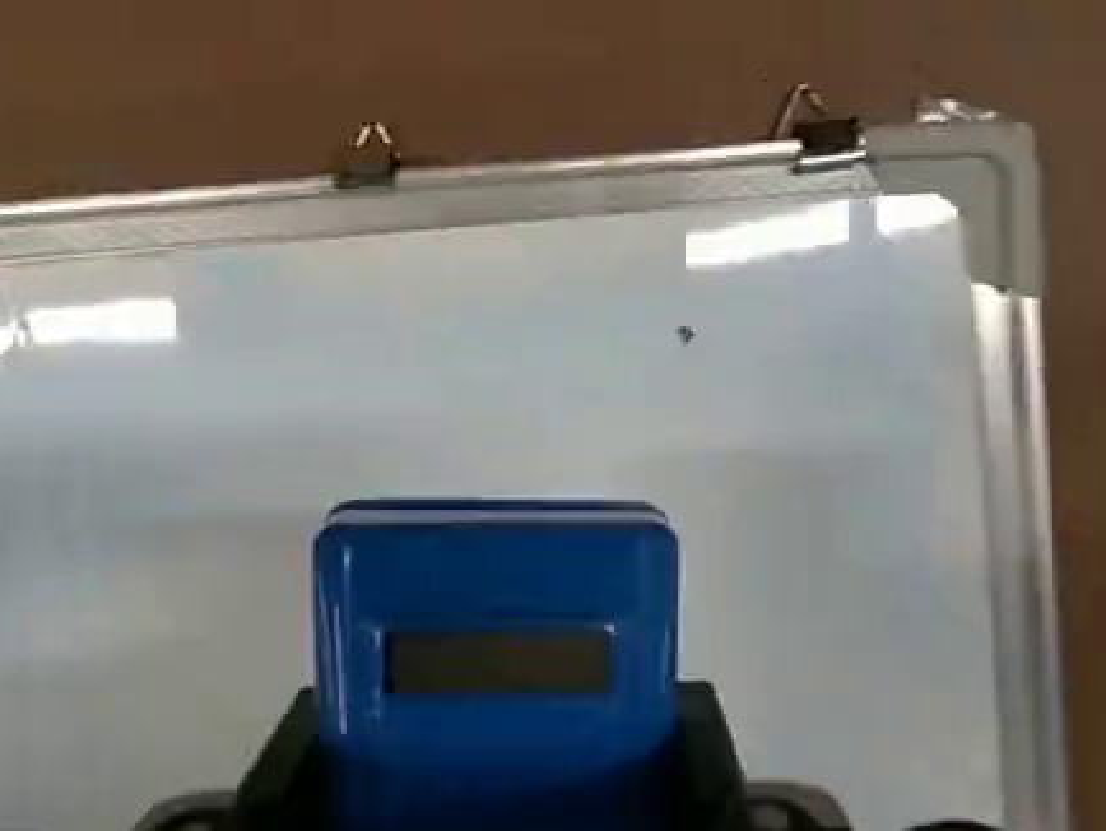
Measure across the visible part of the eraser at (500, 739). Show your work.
Real span: about 4.7 cm
Opposite edges: (319, 739), (676, 739)
Span in pixels = 676 - 319 = 357 px
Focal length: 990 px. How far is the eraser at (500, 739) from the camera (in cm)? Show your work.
Distance from the camera = focal length * real span / span in pixels = 990 * 4.7 / 357 = 13.0 cm
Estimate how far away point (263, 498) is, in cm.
25.7
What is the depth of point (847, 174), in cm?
25.4
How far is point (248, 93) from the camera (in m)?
0.27
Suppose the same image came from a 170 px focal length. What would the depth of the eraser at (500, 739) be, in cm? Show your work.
Distance from the camera = focal length * real span / span in pixels = 170 * 4.7 / 357 = 2.2 cm
